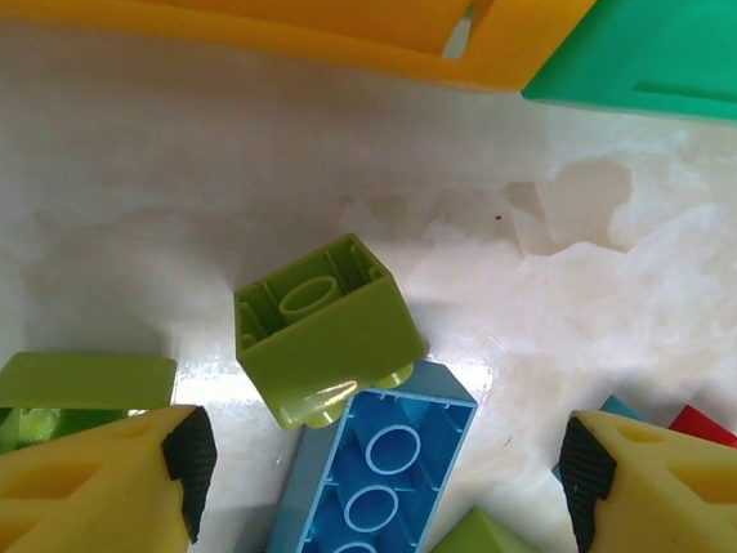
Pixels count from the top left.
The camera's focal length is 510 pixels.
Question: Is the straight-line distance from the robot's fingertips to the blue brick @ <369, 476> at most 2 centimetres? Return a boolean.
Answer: False

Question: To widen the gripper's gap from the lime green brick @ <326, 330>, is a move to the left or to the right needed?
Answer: Right.

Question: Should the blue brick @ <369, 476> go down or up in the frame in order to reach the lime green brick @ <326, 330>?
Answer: Up.

